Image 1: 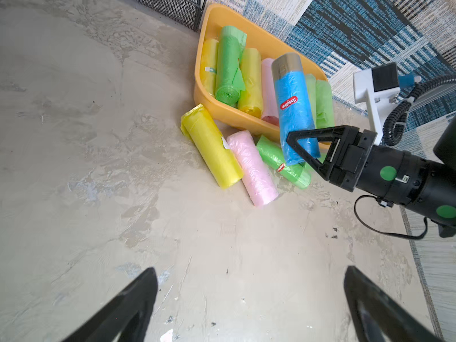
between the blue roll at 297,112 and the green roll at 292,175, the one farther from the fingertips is the green roll.
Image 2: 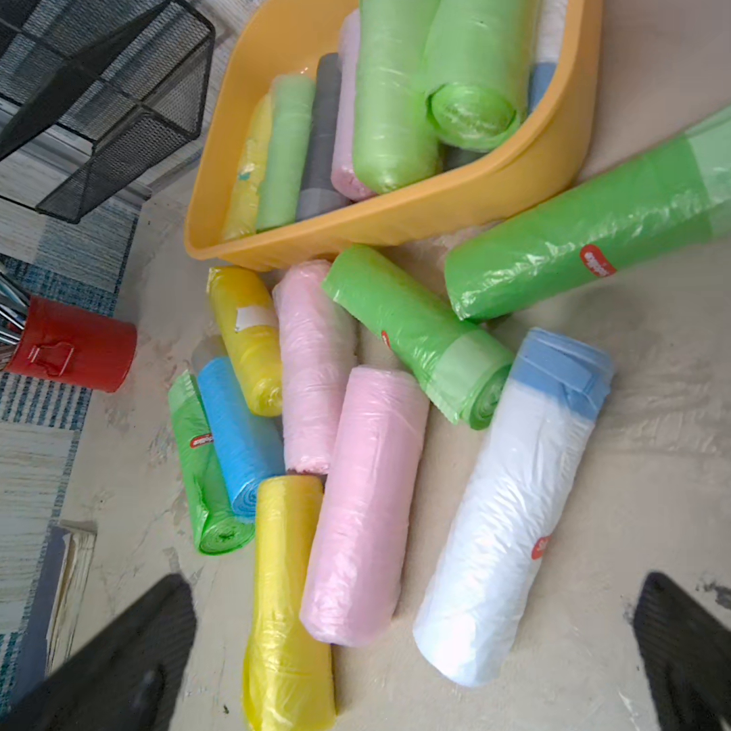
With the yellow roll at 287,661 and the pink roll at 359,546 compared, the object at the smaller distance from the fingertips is the pink roll.
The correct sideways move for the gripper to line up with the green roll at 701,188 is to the right.
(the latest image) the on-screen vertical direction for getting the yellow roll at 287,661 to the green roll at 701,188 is up
